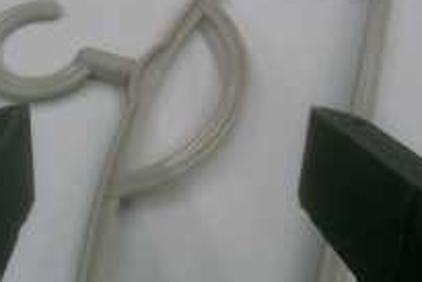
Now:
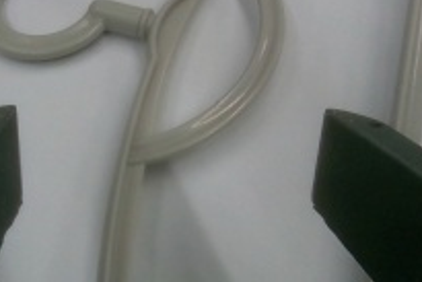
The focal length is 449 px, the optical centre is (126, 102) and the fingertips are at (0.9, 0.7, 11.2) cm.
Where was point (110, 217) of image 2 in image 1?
[86, 245]
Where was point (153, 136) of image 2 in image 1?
[129, 173]
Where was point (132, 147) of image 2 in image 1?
[109, 182]
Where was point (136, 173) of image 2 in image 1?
[112, 206]
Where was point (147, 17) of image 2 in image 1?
[128, 65]
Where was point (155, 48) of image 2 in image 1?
[134, 93]
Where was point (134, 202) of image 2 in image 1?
[109, 232]
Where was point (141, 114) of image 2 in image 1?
[118, 152]
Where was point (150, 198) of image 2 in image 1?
[122, 230]
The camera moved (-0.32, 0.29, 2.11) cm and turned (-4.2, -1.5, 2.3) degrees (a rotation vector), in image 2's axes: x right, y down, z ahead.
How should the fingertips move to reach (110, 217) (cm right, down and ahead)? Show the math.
Match in image 1: (86, 245)
Lens distortion: small
Without the rotation = (86, 245) rotated by (4.2, 1.5, -2.3) degrees = (104, 211)
Disparity in x = 104 - 110 = -6 px, too small to triangulate
Depth ≈ 15.1 cm
Right of the camera = (x - centre x) × depth / focal length = (110 - 126) × 15.1 / 449 = -0.5 cm
Down from the camera = (y - centre y) × depth / focal length = (217 - 102) × 15.1 / 449 = 3.9 cm
Offset = (right, down, depth) - fingertips = (-0.5, 3.9, 15.1) - (0.9, 0.7, 11.2) = (-1.4, 3.2, 3.9) cm
Between the fingers? no
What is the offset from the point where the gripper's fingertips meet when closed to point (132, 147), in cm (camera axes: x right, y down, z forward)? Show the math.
Match in image 1: (109, 182)
Lens distortion: small
Without the rotation = (109, 182) rotated by (4.2, 1.5, -2.3) degrees = (123, 149)
Disparity in x = 123 - 132 = -9 px, too small to triangulate
Depth ≈ 16.0 cm
Right of the camera = (x - centre x) × depth / focal length = (132 - 126) × 16.0 / 449 = 0.2 cm
Down from the camera = (y - centre y) × depth / focal length = (147 - 102) × 16.0 / 449 = 1.6 cm
Offset = (right, down, depth) - fingertips = (0.2, 1.6, 16.0) - (0.9, 0.7, 11.2) = (-0.7, 0.9, 4.8) cm
Between the fingers? no
